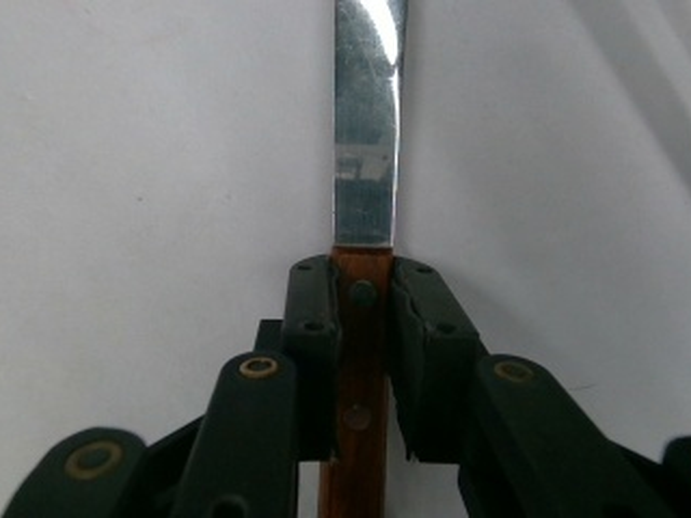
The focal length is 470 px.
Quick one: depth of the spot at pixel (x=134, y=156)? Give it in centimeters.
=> 10.1 centimeters
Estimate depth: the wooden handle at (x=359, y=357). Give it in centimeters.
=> 8.9 centimeters
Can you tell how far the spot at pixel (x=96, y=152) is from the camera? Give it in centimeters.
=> 10.1 centimeters
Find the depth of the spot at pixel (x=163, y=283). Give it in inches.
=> 4.1 inches
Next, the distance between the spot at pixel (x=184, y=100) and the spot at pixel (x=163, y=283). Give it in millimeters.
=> 41 millimeters
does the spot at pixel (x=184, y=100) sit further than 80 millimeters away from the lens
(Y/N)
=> Y
